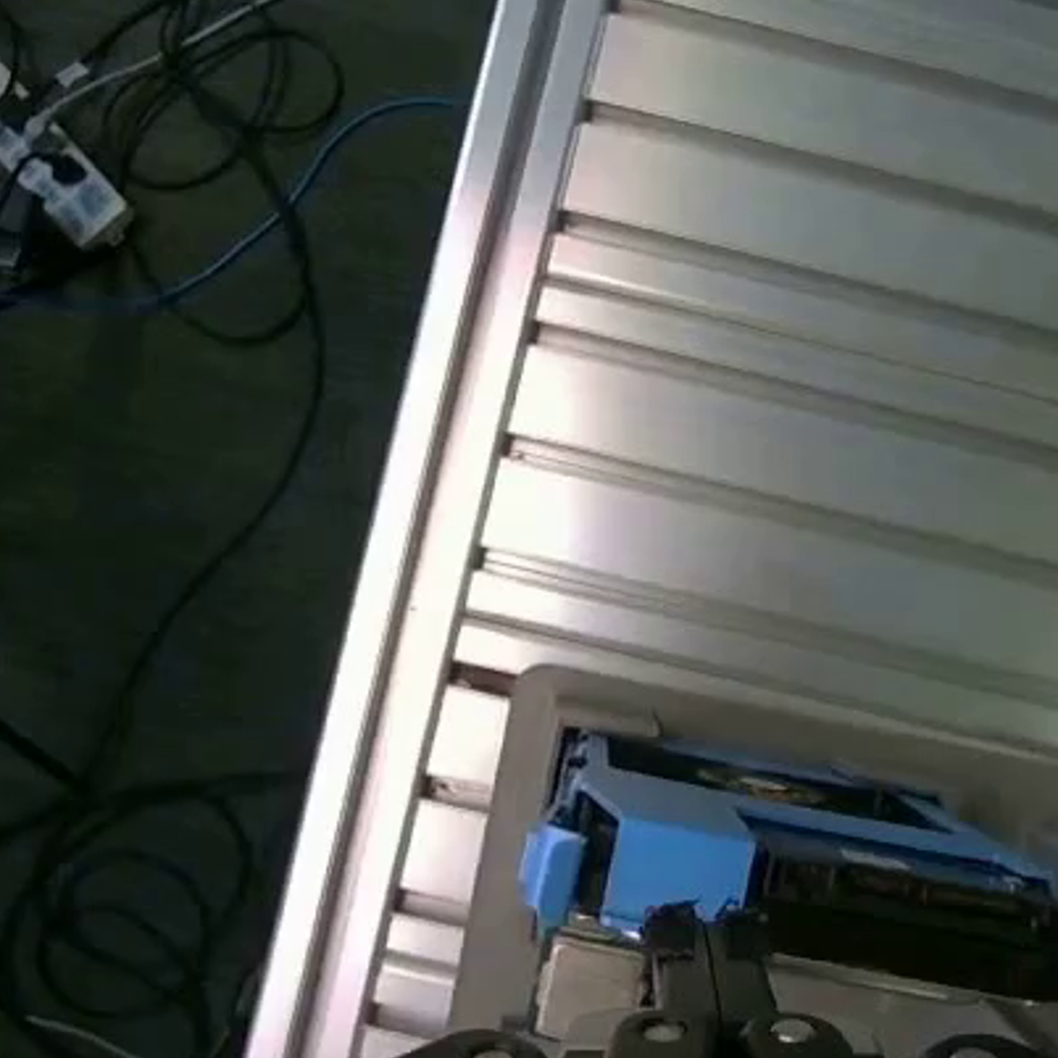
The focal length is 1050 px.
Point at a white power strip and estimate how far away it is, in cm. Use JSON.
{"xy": [85, 206], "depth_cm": 114.9}
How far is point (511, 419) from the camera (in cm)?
35.5
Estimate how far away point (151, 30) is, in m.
1.175
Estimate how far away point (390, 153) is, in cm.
118.3
